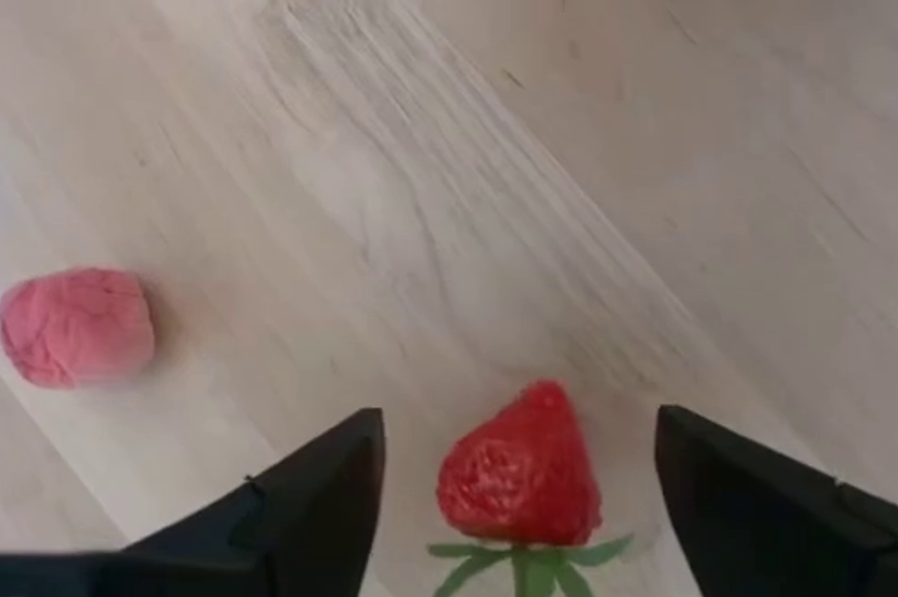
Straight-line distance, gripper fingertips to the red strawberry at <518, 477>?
0.01 meters.
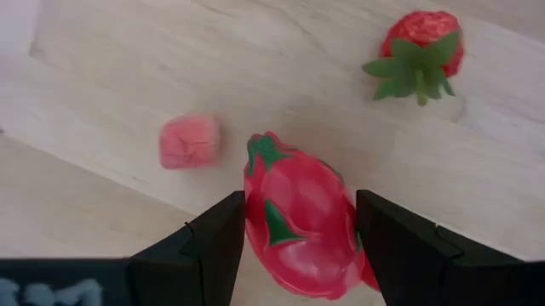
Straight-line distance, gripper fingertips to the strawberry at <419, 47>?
0.07 meters.
